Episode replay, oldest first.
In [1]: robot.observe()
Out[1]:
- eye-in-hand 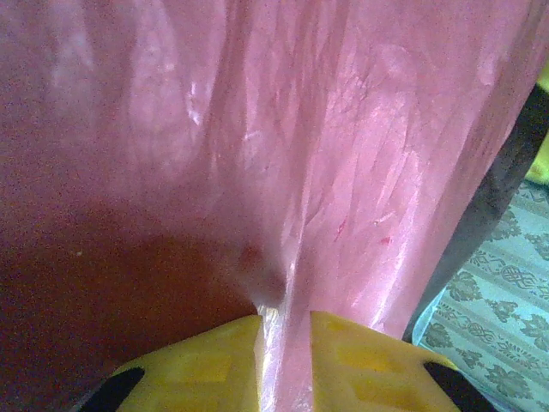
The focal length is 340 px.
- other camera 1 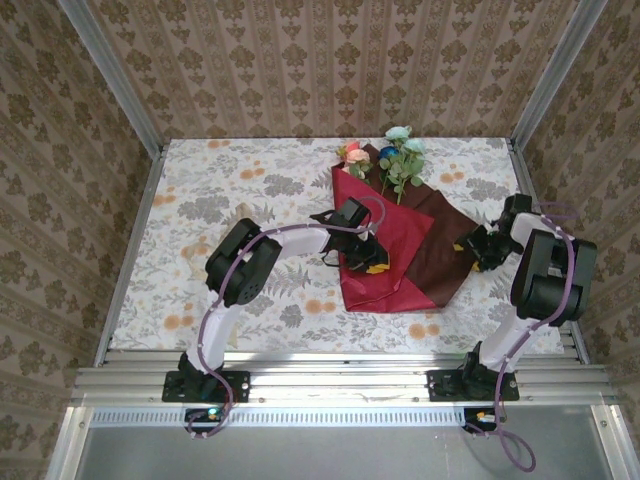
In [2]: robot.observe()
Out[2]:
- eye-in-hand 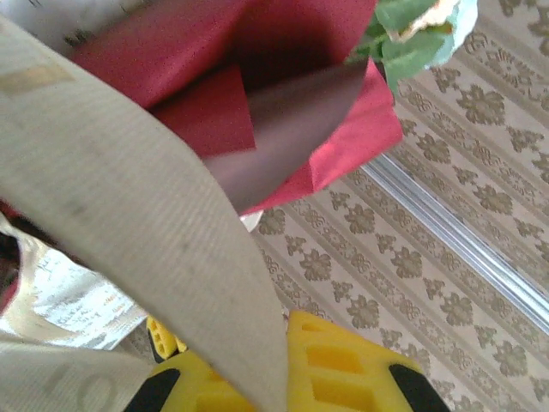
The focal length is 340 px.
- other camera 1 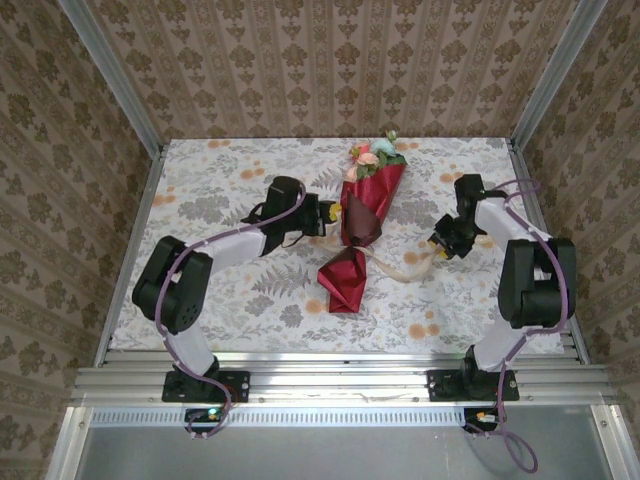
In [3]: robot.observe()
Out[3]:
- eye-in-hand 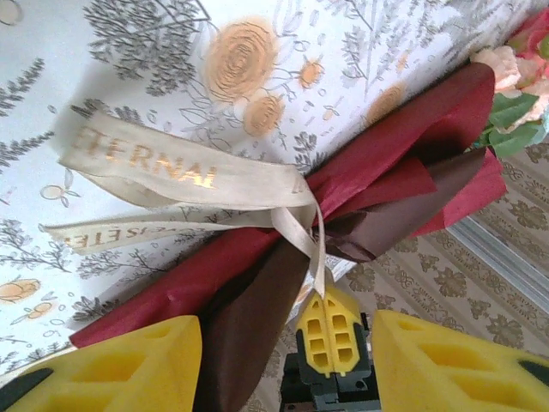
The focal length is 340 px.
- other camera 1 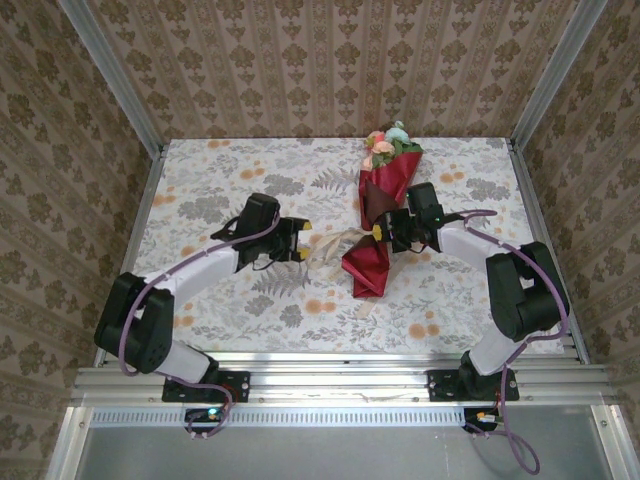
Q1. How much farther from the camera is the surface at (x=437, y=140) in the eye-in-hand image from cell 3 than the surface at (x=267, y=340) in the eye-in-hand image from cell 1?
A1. 191 mm

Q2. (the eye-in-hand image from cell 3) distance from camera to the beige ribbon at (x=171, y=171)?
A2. 129 mm

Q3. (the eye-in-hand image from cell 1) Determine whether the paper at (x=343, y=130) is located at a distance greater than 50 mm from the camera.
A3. Yes

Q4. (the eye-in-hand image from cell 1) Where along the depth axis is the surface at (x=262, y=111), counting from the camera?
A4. 75 mm

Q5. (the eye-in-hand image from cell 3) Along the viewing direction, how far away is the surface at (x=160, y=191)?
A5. 131 mm

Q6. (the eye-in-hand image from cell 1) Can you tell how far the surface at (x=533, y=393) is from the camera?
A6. 558 mm

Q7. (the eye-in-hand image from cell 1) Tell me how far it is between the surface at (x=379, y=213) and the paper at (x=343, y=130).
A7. 43 mm

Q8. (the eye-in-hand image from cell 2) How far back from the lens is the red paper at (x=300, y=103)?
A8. 139 mm

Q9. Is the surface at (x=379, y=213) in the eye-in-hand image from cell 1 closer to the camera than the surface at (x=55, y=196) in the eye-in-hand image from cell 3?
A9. Yes

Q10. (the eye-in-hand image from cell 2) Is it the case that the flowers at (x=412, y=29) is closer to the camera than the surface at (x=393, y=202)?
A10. Yes

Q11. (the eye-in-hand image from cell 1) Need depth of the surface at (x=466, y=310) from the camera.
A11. 593 mm

